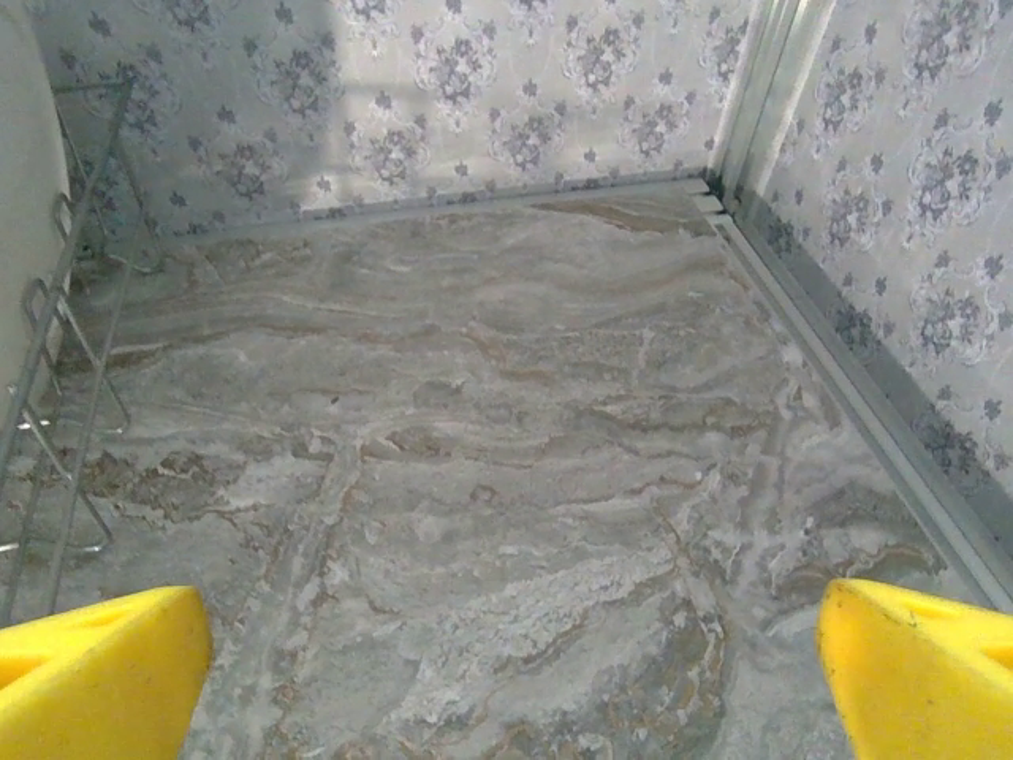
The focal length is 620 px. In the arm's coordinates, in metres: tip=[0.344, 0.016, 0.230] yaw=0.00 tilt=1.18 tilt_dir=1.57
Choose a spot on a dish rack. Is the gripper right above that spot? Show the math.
Dish rack: pixel (40, 428)
Spot straight below the gripper: below the image
Gap right in the image ≈ -0.238 m
Gap up in the image ≈ 0.154 m
Image right, in the arm's axes = (cos(yaw), sin(yaw)) = (cos(0.00), sin(0.00)) = (1.000, 0.000)
Image up, in the arm's axes = (-sin(yaw), cos(yaw)) = (0.000, 1.000)
Move = gap right × image right + gap up × image up = -0.238 × (1.000, 0.000) + 0.154 × (0.000, 1.000) = (-0.238, 0.154) m
Target = tip + move = (0.344, 0.016) + (-0.238, 0.154) = (0.106, 0.170) m
Distance to move = √((-0.238)² + 0.154²) = 0.283 m
Lined up (within 0.02 m)? 0.283 ≥ 0.02, so no
